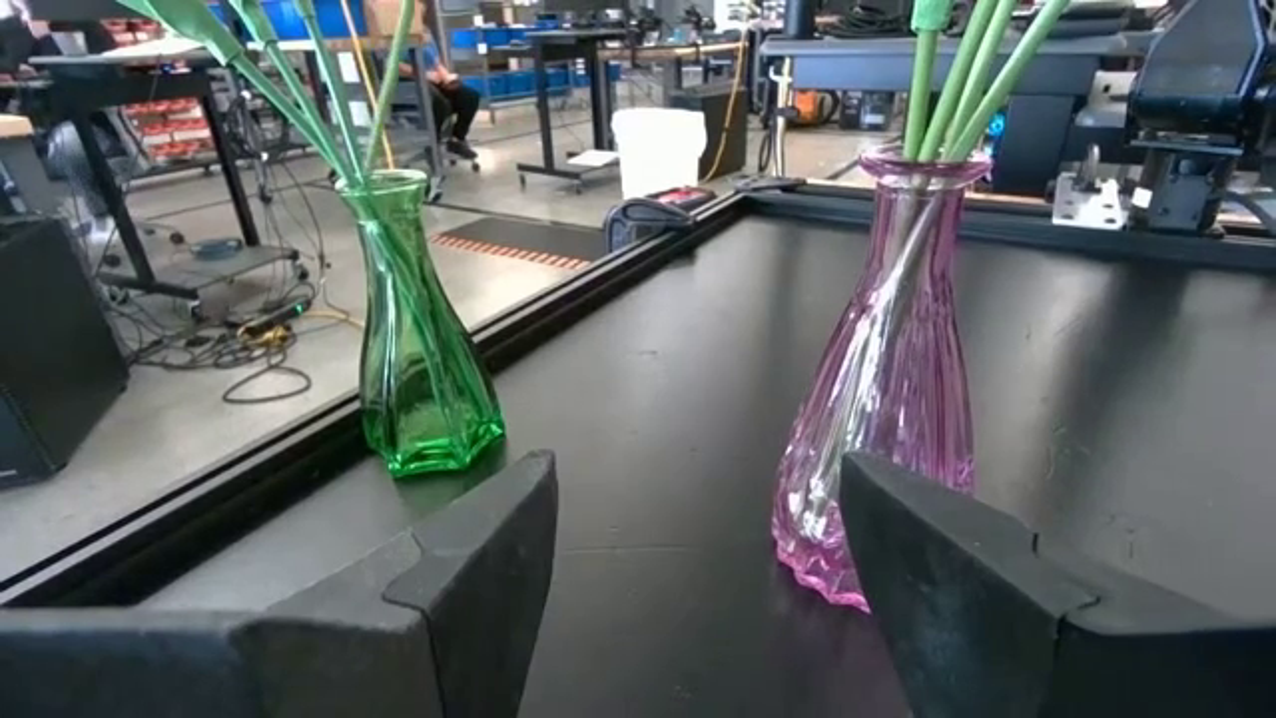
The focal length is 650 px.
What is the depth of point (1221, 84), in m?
0.443
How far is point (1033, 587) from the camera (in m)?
0.063
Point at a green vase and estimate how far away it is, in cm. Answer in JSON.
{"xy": [431, 409], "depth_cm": 29.1}
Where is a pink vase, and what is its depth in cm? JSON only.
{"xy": [888, 405], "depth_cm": 19.2}
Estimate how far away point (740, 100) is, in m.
3.405
